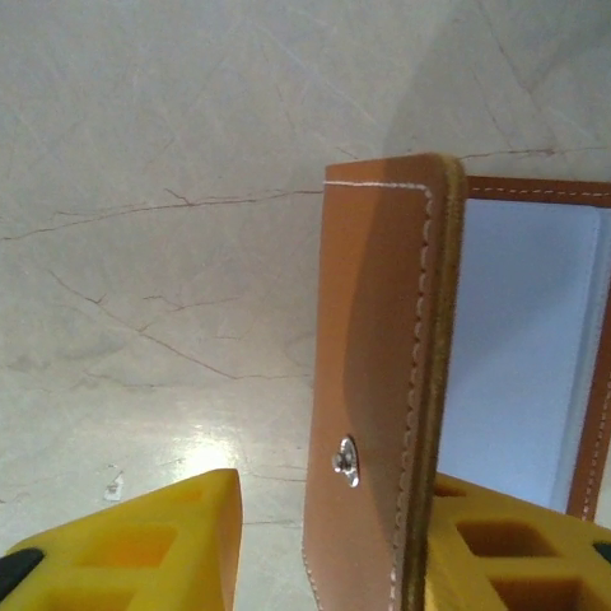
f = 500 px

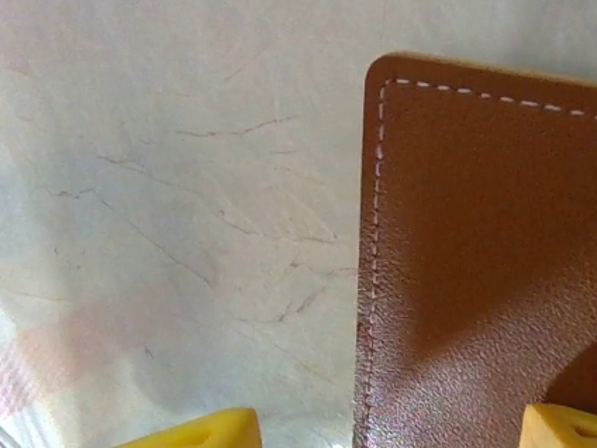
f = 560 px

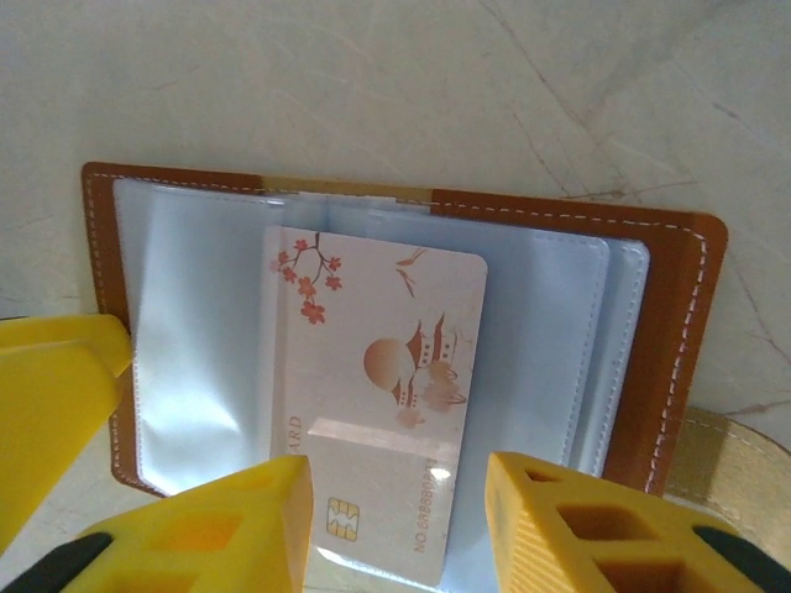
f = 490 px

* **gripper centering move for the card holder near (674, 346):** 0.06 m right and 0.02 m up
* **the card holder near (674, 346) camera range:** 0.10 m
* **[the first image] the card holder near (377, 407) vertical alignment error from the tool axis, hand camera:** 0.02 m up
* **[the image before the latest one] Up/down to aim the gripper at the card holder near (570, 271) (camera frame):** up
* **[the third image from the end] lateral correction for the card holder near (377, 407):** 0.01 m right
